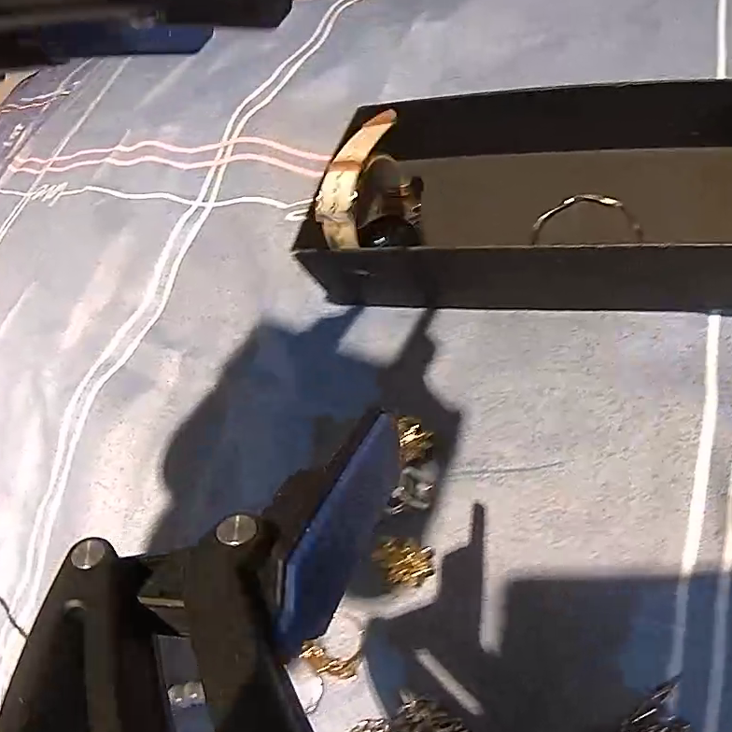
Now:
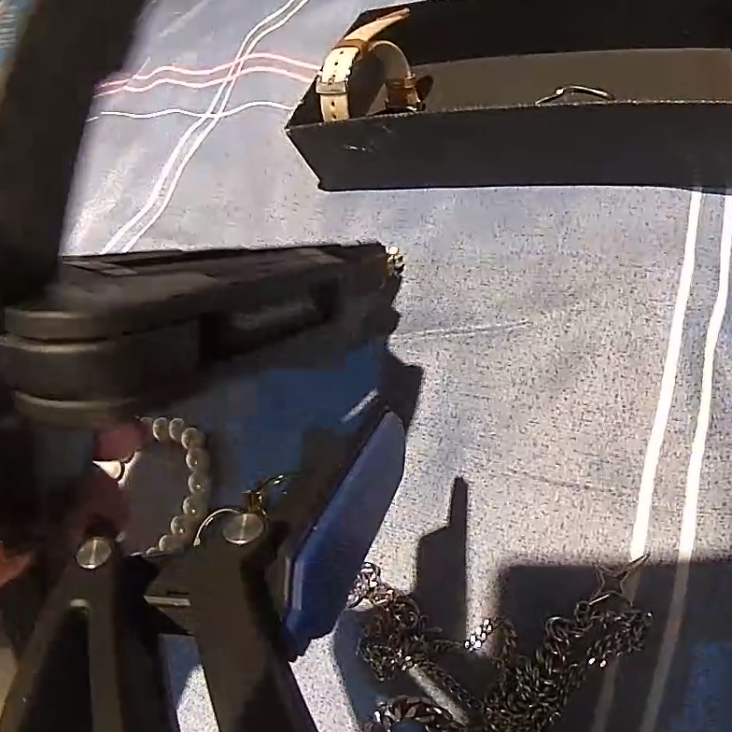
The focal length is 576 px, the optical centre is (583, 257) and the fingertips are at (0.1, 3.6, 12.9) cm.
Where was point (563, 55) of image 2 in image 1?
[568, 154]
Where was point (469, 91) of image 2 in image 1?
[468, 197]
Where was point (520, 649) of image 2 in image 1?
out of view
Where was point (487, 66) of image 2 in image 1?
[485, 164]
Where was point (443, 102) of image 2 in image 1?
[445, 217]
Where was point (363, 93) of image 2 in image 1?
[366, 209]
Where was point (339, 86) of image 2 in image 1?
[343, 215]
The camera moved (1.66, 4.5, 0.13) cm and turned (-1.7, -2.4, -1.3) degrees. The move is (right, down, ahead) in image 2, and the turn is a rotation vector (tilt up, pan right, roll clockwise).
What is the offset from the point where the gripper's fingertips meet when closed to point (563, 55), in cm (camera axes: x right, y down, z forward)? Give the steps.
Match in image 1: (568, 154)
Lens distortion: too large to triangulate
Estimated depth ≈ 28.8 cm
Right of the camera ≈ -1.0 cm
Down from the camera ≈ -10.6 cm
From the fingertips = (right, down, depth) - fingertips = (-1.0, -10.6, 28.8) - (0.1, 3.6, 12.9) = (-1.1, -14.2, 15.9) cm
If I closed now, would that point be between the fingertips? no
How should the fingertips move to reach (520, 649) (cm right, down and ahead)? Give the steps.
Match in image 1: out of view, so can't triangulate
Estimated depth ≈ 13.0 cm
Right of the camera ≈ -1.7 cm
Down from the camera ≈ 10.7 cm
From the fingertips = (right, down, depth) - fingertips = (-1.7, 10.7, 13.0) - (0.1, 3.6, 12.9) = (-1.8, 7.1, 0.1) cm
If I closed now, would that point be between the fingertips? no
